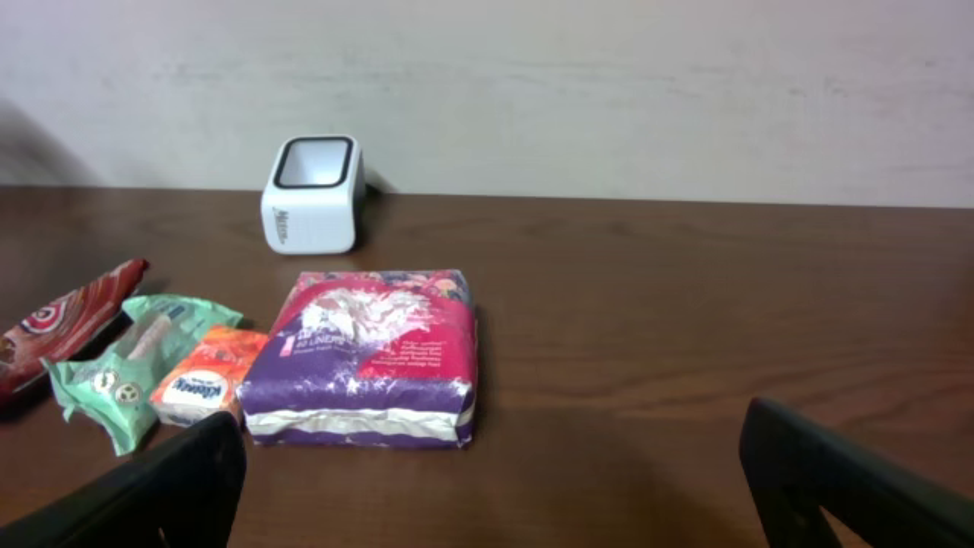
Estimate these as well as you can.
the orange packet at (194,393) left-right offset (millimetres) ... left by 169
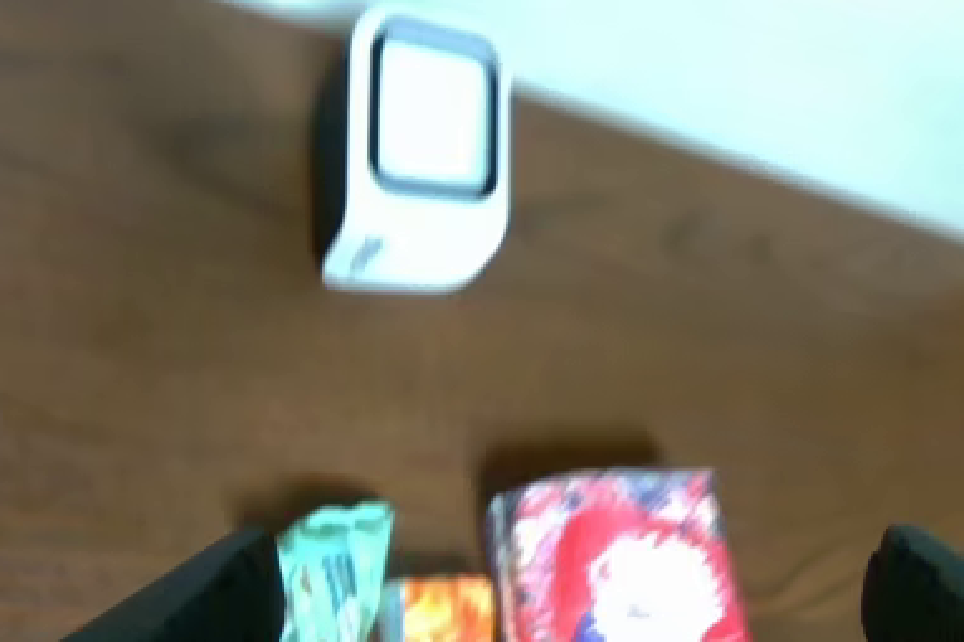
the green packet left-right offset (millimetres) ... left by 99
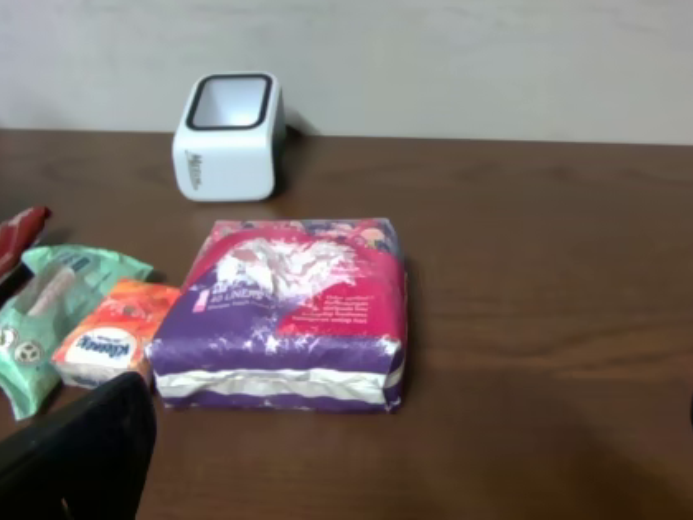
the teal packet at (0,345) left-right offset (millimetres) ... left by 225
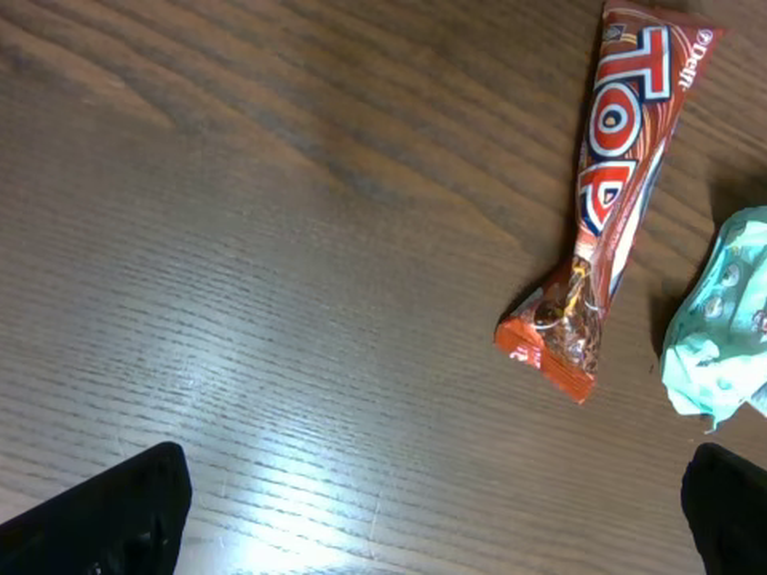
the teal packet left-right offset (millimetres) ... right by 141
